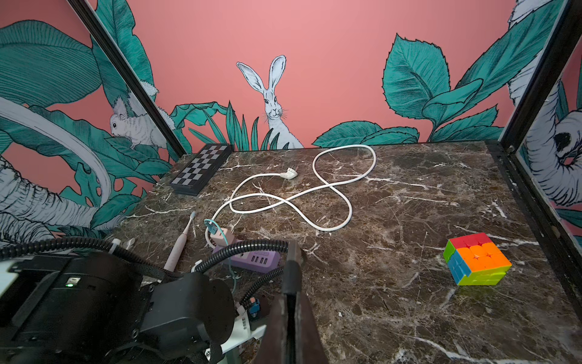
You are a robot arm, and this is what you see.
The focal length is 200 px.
Looking at this photo, what's the depth of the pink toothbrush located at (179, 246)?
Approximately 53 cm.

I'd like to know how much farther the point at (94, 221) is than the point at (415, 276) from where the camera is.
Approximately 32 cm.

Find the depth of the point at (152, 130).
Close to 87 cm.

In terms of depth, which comes first from the camera: the point at (159, 173) or the point at (459, 311)?
The point at (459, 311) is closer.

Roughly how far is the point at (94, 221) from the pink toothbrush located at (179, 246) in the actual scene?
About 41 cm, straight-line.

Relative to the point at (518, 133), how far back does the point at (85, 22) sit?
The point at (85, 22) sits 12 cm further back.

How far is the point at (415, 276) away from the point at (85, 22)?
~112 cm

